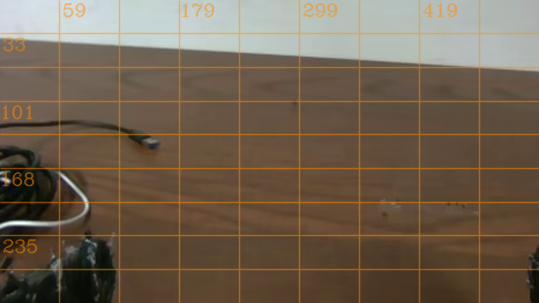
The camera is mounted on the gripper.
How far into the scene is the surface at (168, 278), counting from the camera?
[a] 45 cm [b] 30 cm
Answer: [b] 30 cm
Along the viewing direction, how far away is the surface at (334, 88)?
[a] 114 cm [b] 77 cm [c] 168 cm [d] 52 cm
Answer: [d] 52 cm
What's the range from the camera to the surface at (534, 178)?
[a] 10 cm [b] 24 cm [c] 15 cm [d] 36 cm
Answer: [d] 36 cm
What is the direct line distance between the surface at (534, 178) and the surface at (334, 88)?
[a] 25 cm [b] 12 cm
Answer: [a] 25 cm
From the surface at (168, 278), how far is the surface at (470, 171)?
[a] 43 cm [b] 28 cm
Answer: [b] 28 cm
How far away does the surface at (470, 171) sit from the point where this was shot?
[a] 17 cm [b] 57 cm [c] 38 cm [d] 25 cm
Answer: [c] 38 cm
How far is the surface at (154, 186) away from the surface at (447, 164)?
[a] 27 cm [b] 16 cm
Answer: [a] 27 cm
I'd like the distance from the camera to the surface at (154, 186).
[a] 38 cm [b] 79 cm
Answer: [a] 38 cm
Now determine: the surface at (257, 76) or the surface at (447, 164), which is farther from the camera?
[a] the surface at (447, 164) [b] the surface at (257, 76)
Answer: [b] the surface at (257, 76)
